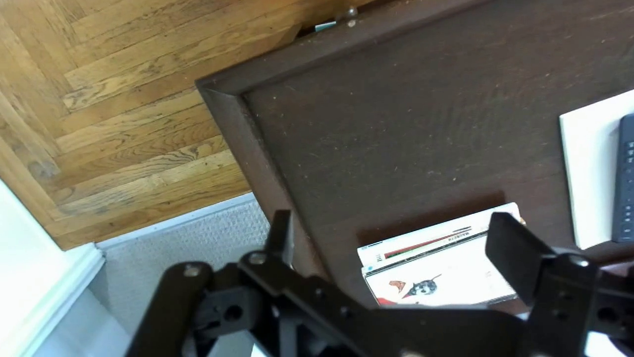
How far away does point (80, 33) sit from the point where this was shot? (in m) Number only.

1.013

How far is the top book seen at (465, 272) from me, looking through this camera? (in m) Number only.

0.440

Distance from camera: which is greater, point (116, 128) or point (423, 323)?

point (116, 128)

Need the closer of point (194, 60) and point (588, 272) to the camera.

point (588, 272)

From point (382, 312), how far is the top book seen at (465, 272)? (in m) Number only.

0.399

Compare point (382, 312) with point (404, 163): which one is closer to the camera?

point (382, 312)

